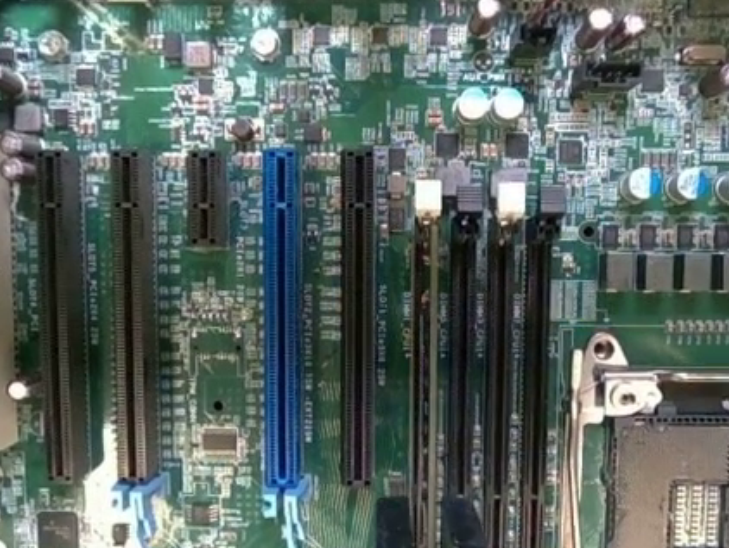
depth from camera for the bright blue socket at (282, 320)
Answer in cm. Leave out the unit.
18.3

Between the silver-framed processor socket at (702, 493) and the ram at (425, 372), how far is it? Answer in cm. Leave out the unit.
8.5

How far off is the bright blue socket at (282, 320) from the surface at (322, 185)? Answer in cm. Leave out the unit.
3.8

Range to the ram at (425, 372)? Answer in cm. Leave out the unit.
18.5

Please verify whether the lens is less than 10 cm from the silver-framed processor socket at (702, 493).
Nope

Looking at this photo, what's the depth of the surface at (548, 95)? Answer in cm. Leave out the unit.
18.7

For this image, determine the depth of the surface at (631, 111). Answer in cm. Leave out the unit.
18.6

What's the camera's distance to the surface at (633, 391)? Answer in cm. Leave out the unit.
17.9

